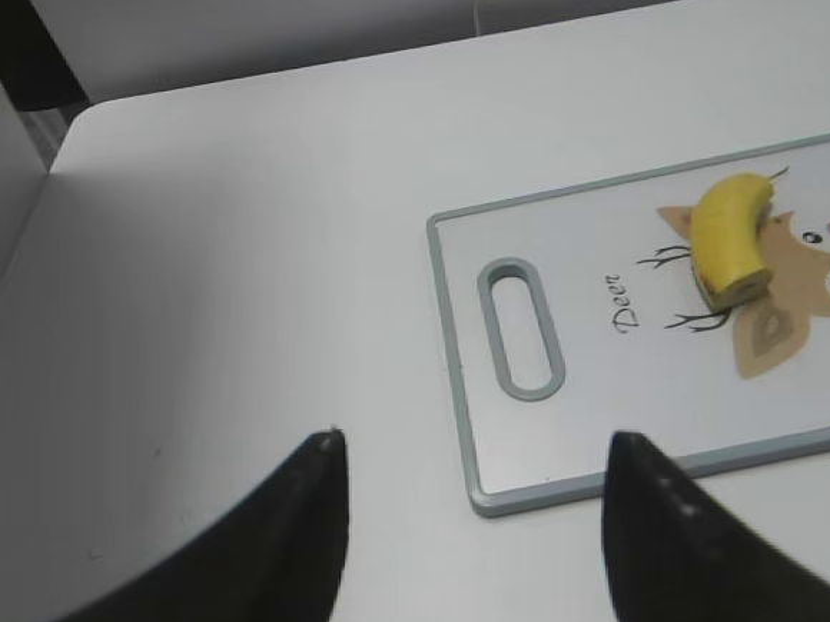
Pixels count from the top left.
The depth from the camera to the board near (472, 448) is 0.37 metres.
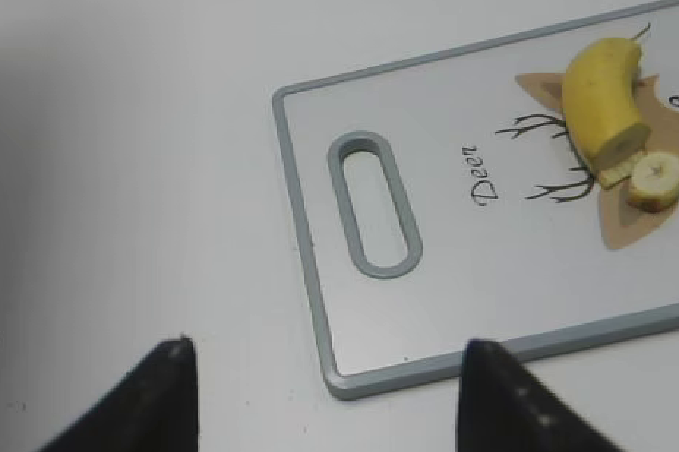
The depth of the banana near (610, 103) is 0.39 metres.
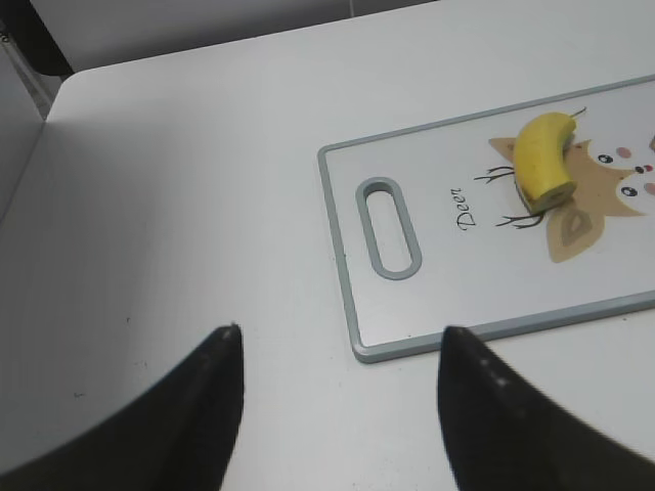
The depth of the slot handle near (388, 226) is 0.41 metres.
